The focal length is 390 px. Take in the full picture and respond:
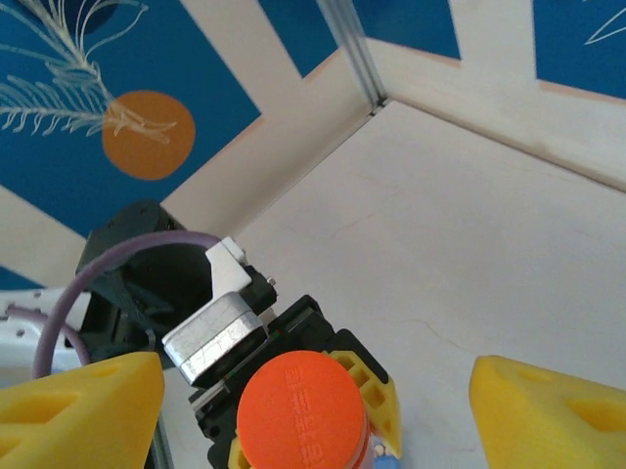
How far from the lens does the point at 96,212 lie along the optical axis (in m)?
0.699

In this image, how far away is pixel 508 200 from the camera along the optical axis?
55.1 cm

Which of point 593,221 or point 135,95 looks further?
point 135,95

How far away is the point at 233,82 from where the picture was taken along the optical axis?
2.315 ft

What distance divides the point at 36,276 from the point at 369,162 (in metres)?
0.653

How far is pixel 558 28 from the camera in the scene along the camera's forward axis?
1.350 feet

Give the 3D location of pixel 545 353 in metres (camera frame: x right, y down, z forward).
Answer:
(0.260, 0.132, 0.423)

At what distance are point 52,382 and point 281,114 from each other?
30.01 inches

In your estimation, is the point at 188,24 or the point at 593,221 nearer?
the point at 593,221

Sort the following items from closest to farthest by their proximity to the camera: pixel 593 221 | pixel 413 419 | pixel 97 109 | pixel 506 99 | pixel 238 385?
pixel 238 385 → pixel 413 419 → pixel 593 221 → pixel 506 99 → pixel 97 109

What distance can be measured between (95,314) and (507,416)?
1.007 ft

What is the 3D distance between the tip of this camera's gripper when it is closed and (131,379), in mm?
41

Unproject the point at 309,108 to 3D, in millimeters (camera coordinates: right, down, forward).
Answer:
(-3, -265, 810)

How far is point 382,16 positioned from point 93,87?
1.610ft

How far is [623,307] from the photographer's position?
1.355 ft

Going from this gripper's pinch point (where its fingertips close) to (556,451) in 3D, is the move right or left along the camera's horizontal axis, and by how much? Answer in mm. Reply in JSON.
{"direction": "right", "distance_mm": 39}

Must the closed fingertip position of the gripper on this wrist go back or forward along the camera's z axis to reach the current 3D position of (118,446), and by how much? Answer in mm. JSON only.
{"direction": "back", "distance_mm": 19}

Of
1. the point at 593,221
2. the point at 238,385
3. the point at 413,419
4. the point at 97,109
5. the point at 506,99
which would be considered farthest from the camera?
the point at 97,109

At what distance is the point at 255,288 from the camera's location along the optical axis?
0.636ft

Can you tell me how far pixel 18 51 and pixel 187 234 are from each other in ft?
1.773

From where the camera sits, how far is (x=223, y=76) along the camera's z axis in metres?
0.692

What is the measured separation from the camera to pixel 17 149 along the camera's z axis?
1.944 feet

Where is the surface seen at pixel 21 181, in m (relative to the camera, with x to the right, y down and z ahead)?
(-0.470, -0.086, 0.616)

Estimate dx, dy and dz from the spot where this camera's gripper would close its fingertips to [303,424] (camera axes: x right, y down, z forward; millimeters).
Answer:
(-4, 37, 48)

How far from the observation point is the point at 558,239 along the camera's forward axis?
0.487m

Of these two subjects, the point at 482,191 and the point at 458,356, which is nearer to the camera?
the point at 458,356

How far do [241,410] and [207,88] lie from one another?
2.140ft
